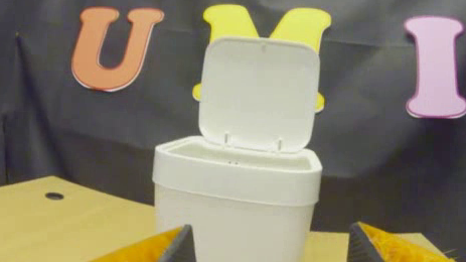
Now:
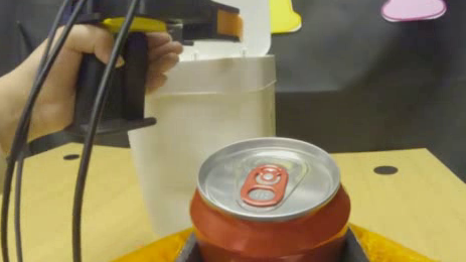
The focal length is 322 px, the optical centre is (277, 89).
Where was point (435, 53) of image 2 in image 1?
[447, 150]
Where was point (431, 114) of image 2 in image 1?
[433, 205]
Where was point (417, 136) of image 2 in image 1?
[416, 223]
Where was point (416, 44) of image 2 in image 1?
[431, 141]
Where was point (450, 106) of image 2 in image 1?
[451, 199]
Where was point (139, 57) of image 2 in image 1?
moved
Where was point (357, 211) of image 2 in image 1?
out of view
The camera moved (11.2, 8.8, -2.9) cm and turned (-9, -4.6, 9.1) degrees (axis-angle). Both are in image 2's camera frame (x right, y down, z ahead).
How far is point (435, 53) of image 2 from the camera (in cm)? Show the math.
Same point in image 1: (447, 150)
Lens distortion: too large to triangulate
Depth ≈ 73.7 cm
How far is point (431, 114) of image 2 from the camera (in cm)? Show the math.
Same point in image 1: (433, 205)
Lens distortion: too large to triangulate
Depth ≈ 76.7 cm
